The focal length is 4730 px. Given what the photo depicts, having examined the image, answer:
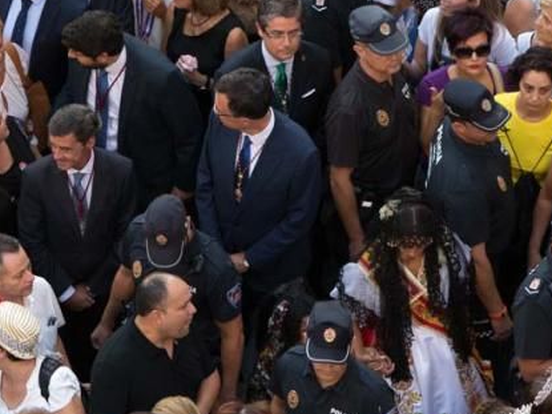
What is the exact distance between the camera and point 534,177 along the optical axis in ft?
66.3

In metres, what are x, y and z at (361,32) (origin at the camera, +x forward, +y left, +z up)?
(19.91, -0.36, 0.73)

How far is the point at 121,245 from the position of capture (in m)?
19.6

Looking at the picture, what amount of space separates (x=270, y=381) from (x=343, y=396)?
3.19 feet

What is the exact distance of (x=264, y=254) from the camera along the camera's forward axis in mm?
19961

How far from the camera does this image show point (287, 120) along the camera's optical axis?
65.2 ft

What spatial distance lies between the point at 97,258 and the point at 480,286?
165 centimetres

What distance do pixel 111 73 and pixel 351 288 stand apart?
221cm

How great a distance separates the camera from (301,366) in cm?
1786

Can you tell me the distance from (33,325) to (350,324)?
1.19 m

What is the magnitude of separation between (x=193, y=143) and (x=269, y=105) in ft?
3.58

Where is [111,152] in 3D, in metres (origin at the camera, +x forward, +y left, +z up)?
(19.88, 0.69, 0.23)

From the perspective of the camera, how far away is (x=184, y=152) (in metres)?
20.8

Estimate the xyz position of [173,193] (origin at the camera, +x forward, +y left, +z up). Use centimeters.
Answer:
(2095, 45, 6)

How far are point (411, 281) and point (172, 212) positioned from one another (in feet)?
3.22

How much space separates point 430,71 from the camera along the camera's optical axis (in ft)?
69.3

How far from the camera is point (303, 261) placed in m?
20.2

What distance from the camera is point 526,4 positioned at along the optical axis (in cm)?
2135
